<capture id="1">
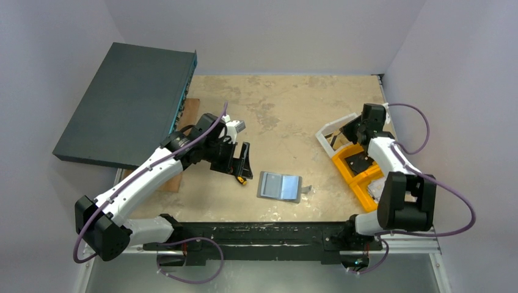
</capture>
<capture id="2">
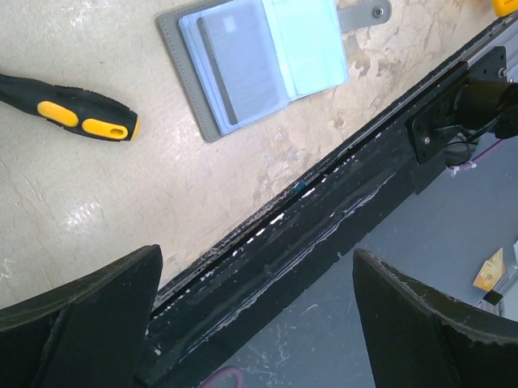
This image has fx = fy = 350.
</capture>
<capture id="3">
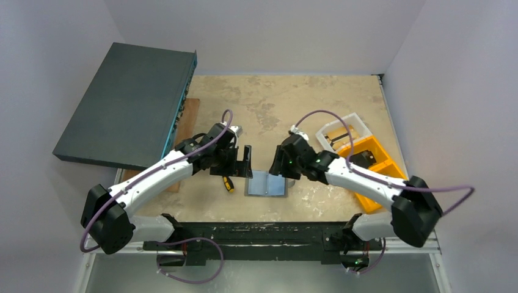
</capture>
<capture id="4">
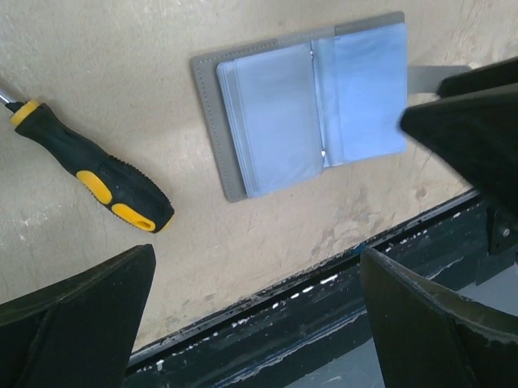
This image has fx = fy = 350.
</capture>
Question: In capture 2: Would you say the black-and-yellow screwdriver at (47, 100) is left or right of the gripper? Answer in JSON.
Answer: {"value": "left"}

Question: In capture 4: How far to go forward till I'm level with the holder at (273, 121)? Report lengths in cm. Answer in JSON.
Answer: {"value_cm": 11.5}

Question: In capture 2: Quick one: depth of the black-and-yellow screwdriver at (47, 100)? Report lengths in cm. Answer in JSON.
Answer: {"value_cm": 21.5}

